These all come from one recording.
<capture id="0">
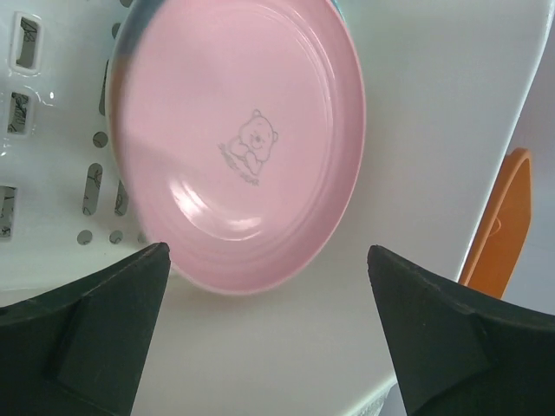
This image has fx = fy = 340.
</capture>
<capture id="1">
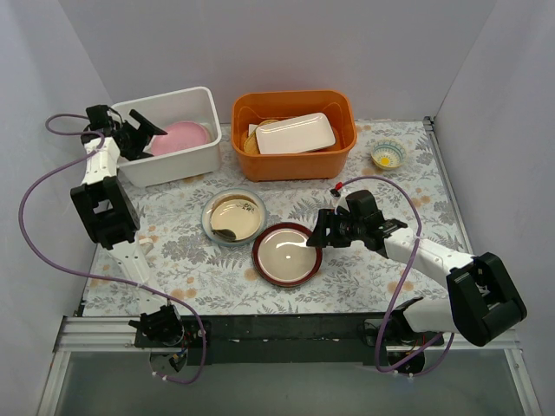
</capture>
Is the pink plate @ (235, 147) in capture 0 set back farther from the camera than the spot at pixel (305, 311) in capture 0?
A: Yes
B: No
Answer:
B: No
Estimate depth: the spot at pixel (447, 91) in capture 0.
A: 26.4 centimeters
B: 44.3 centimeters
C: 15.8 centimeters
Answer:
A: 26.4 centimeters
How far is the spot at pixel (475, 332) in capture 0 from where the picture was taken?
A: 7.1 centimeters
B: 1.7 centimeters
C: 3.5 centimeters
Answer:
A: 7.1 centimeters
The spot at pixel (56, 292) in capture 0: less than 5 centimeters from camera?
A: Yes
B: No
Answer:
B: No
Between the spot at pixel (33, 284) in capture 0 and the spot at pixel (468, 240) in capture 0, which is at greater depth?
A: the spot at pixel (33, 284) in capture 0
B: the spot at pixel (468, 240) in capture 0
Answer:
B: the spot at pixel (468, 240) in capture 0
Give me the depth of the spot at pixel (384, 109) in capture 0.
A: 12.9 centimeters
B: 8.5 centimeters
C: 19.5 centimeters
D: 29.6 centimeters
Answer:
D: 29.6 centimeters
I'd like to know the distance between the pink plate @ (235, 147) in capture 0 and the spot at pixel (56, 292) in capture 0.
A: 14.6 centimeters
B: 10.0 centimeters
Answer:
A: 14.6 centimeters
